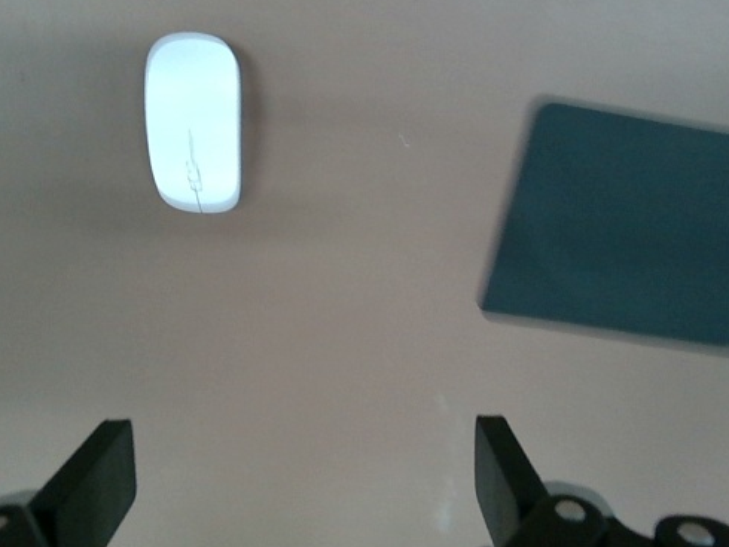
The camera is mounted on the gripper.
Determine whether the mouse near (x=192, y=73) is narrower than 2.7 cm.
nope
